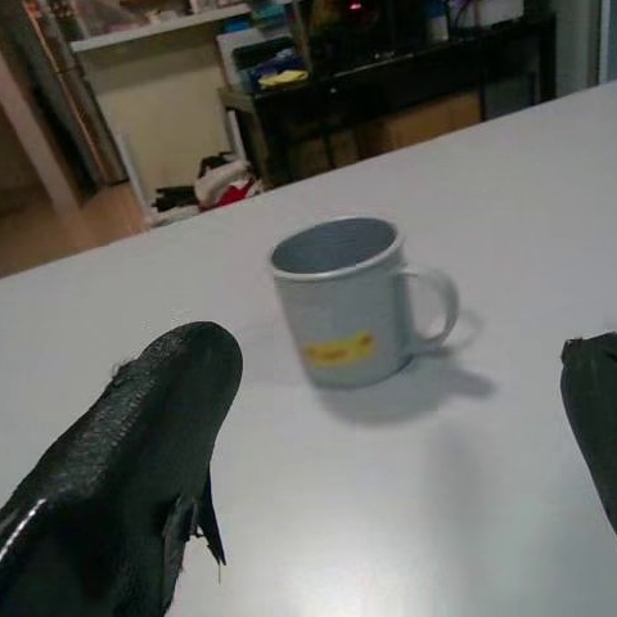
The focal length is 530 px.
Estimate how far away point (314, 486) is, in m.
0.265
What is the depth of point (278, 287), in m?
0.298
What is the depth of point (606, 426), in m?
0.085
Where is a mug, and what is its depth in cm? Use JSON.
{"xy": [345, 297], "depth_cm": 28.5}
